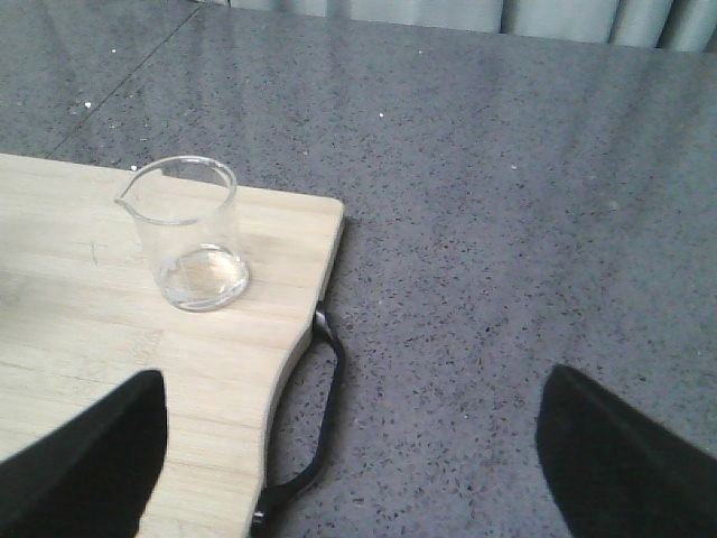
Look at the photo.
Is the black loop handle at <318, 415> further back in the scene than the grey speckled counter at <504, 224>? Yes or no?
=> no
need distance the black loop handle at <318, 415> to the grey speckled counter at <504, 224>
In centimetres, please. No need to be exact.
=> 18 cm
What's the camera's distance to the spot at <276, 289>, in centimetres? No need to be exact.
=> 28 cm
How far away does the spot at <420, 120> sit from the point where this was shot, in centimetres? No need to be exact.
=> 44 cm
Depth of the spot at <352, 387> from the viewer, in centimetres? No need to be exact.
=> 26 cm
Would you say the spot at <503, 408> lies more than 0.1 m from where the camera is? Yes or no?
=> yes
